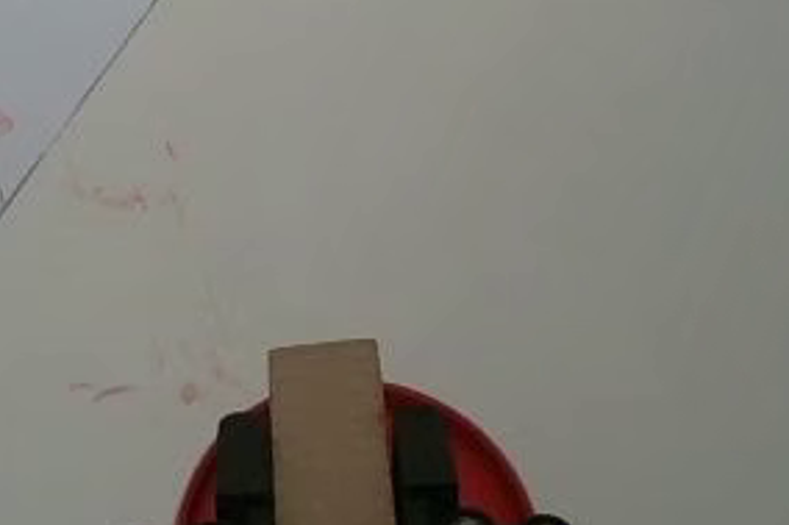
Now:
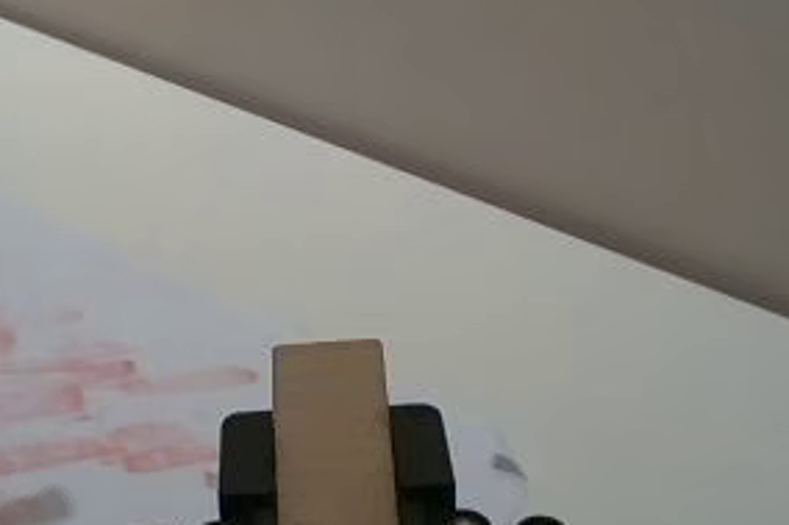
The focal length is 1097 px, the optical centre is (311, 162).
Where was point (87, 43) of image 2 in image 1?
out of view
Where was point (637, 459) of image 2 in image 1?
out of view
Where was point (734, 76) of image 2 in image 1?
out of view
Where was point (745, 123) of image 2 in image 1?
out of view
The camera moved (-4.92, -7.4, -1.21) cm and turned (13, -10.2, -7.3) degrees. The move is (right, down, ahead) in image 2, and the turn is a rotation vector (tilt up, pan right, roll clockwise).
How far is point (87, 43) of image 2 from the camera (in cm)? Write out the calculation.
Match in image 1: out of view, so can't triangulate
Depth by eye ≈ 51.4 cm
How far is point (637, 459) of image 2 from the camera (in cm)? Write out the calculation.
Match in image 1: out of view, so can't triangulate
Depth by eye ≈ 33.3 cm
